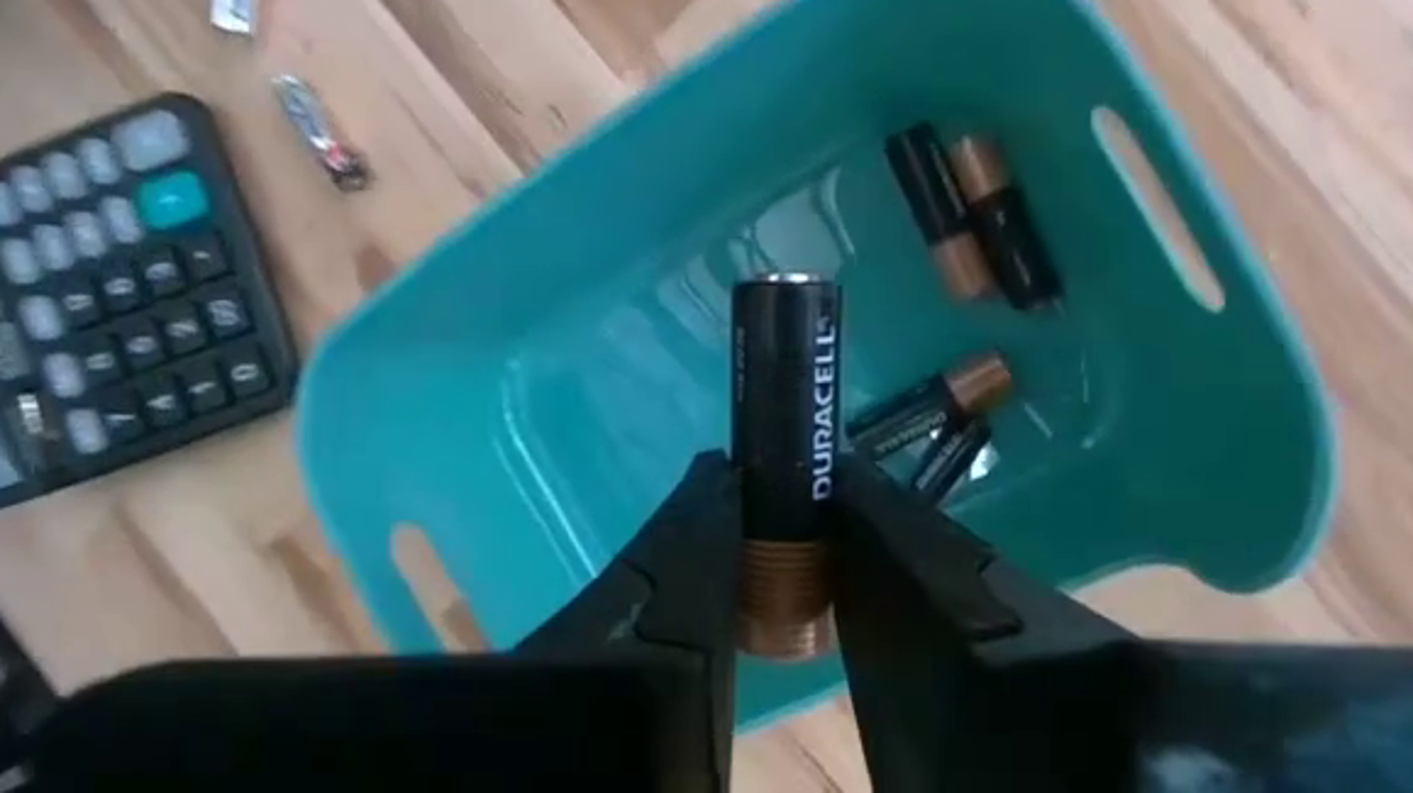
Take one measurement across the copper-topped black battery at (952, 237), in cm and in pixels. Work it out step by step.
Real size ≈ 4.9 cm
Edges: (905, 130), (978, 295)
Size in pixels = √((978 − 905)² + (295 − 130)²) = 180 px
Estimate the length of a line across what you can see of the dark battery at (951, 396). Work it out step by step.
Real size ≈ 4.8 cm
Edges: (853, 441), (1009, 371)
Size in pixels = √((1009 − 853)² + (441 − 371)²) = 171 px
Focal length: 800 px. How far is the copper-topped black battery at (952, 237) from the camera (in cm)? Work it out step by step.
Distance = focal length × real size ÷ size in pixels = 800 × 4.9 ÷ 180 = 21.8 cm
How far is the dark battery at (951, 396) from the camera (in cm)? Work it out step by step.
Distance = focal length × real size ÷ size in pixels = 800 × 4.8 ÷ 171 = 22.5 cm
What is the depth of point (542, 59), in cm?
25.4
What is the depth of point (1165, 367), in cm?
19.1
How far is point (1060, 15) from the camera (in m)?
0.15
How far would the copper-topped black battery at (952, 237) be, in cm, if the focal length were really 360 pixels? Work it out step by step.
Distance = focal length × real size ÷ size in pixels = 360 × 4.9 ÷ 180 = 9.8 cm
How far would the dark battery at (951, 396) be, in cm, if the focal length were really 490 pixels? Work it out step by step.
Distance = focal length × real size ÷ size in pixels = 490 × 4.8 ÷ 171 = 13.8 cm
